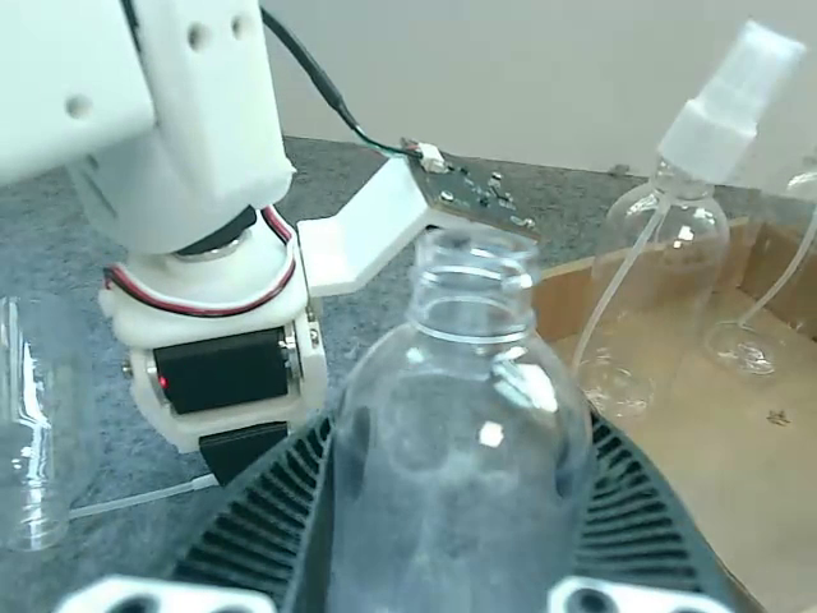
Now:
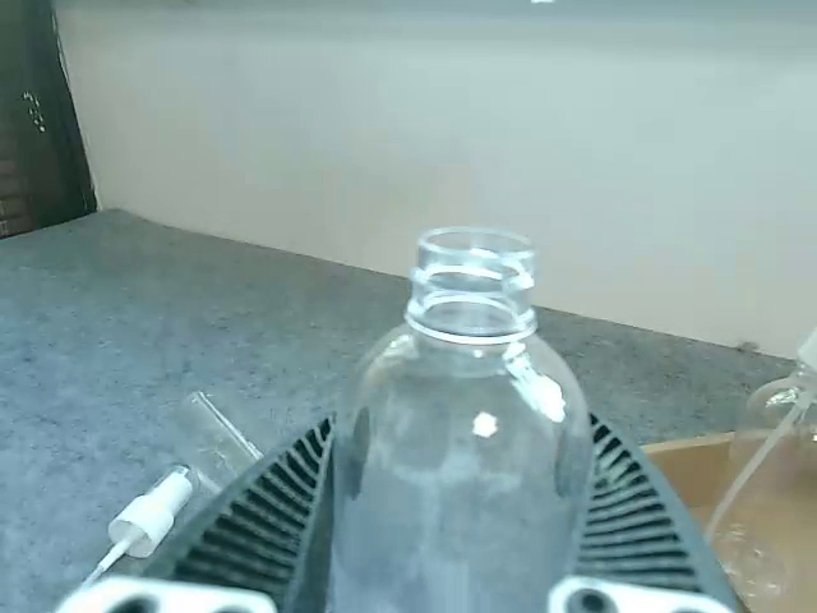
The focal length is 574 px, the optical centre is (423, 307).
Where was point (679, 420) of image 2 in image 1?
[551, 253]
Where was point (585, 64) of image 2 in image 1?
out of view
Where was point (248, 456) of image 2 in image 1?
[65, 356]
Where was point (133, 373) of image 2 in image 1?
out of view
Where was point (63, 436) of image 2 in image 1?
out of view
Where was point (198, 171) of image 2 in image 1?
out of view
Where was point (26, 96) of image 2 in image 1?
out of view
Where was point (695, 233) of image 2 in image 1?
[562, 45]
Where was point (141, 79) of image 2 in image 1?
out of view
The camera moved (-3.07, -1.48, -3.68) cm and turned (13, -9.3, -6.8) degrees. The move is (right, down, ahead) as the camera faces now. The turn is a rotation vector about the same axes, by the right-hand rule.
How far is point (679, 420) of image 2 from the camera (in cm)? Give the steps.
In image 1: (551, 253)
Lens distortion: small
Corrected for the turn = (551, 253) rotated by (-13, 9.3, 6.8) degrees = (653, 407)
Disparity in x = 653 - 679 = -26 px
Pixels from centre = 653 - 423 = 230 px
Depth = (focal length * move right - pixels from centre * move ahead) / disparity = (574 * (-3.07) - 230 * (-3.68)) / (-26) = (-1762.18 - (-846.4)) / (-26) = -915.78 / (-26) = 35.2 cm
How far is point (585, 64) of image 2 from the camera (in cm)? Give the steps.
In image 1: out of view, so can't triangulate
Depth: about 40.9 cm
